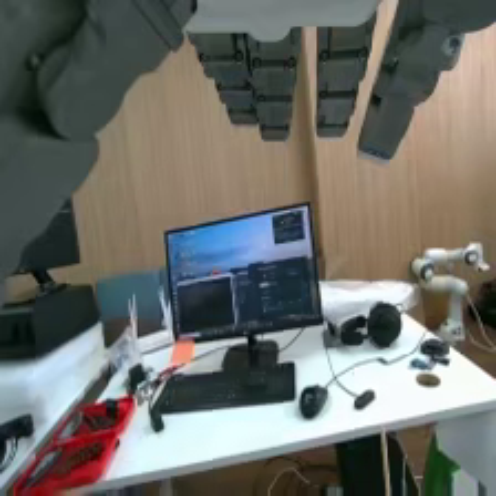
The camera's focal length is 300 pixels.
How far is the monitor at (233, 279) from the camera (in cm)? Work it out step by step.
True span: about 52.9 cm
Opposite edges: (171, 286), (314, 270)
Span in the image = sqrt((314 - 171)^2 + (286 - 270)^2) = 144 px
Depth = focal length * true span / span in the image = 300 * 52.9 / 144 = 110.2 cm
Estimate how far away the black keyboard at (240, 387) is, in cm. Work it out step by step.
True span: about 43.1 cm
Opposite edges: (161, 396), (293, 381)
Span in the image = sqrt((293 - 161)^2 + (396 - 381)^2) = 133 px
Depth = focal length * true span / span in the image = 300 * 43.1 / 133 = 97.2 cm
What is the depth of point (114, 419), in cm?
92.4
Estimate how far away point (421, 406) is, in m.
0.753
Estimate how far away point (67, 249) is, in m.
1.136
